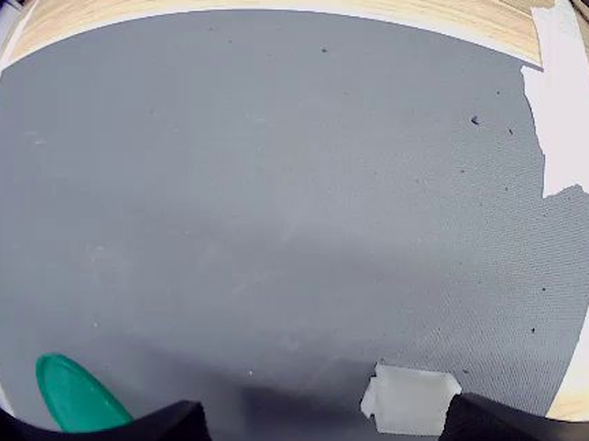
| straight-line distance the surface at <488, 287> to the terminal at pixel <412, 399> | 4 centimeters. |
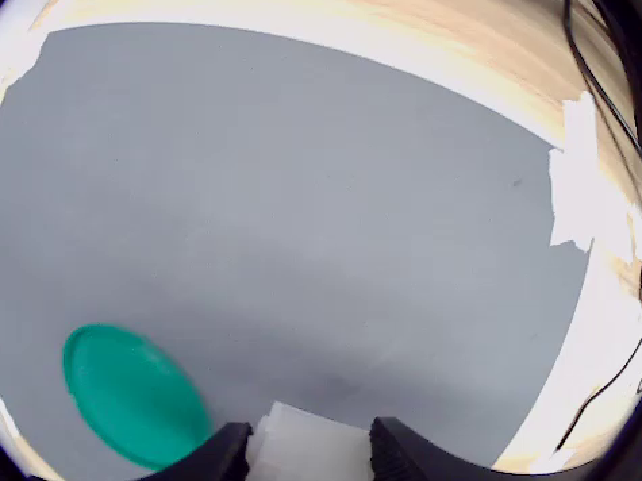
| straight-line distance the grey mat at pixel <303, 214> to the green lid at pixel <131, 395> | 11 centimeters. |
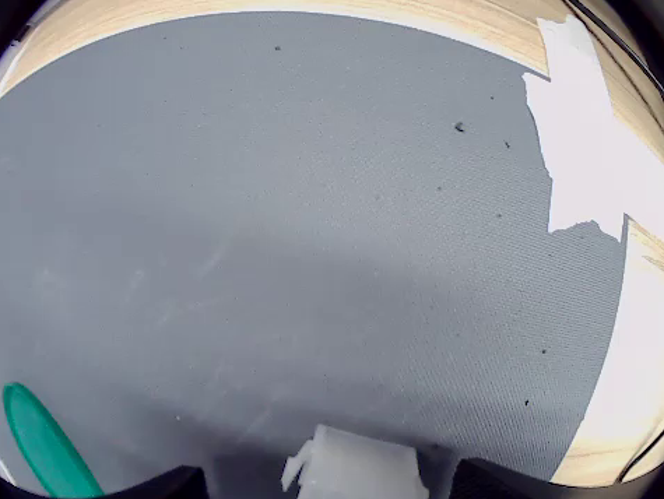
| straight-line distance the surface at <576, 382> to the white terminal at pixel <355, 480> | 6 centimeters. |
